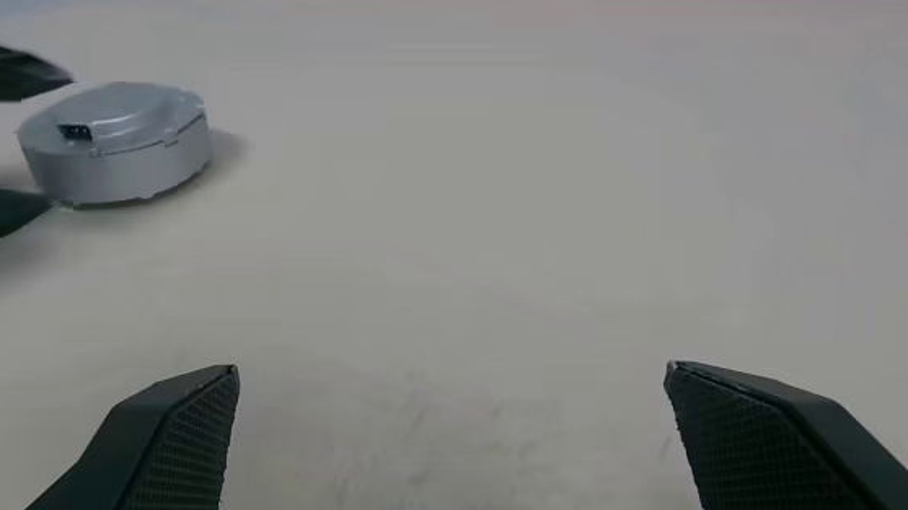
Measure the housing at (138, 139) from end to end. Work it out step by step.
Physical size ≈ 8.1 cm
Edge pixels: (26, 160), (207, 127)
Apparent size = √((207 − 26)² + (160 − 127)²) = 184 px
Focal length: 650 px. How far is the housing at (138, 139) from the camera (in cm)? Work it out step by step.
Depth = focal length × physical size ÷ apparent size = 650 × 8.1 ÷ 184 = 28.6 cm
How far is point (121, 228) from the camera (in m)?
0.282
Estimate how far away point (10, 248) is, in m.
0.275
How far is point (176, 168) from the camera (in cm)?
29.9
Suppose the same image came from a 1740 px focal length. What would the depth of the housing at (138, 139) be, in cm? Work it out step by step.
Depth = focal length × physical size ÷ apparent size = 1740 × 8.1 ÷ 184 = 76.6 cm
